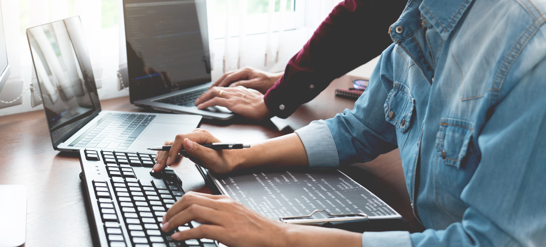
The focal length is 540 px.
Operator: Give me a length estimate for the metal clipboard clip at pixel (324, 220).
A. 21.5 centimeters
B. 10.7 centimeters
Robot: B.
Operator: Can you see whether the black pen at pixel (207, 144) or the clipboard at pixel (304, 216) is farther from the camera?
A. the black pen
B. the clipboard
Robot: A.
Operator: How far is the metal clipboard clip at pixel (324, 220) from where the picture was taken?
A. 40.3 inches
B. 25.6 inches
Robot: B.
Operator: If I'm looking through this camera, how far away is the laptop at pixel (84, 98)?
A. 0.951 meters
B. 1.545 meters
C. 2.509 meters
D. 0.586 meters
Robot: A.
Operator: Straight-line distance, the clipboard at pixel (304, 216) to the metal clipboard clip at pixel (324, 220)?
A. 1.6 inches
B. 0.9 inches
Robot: B.
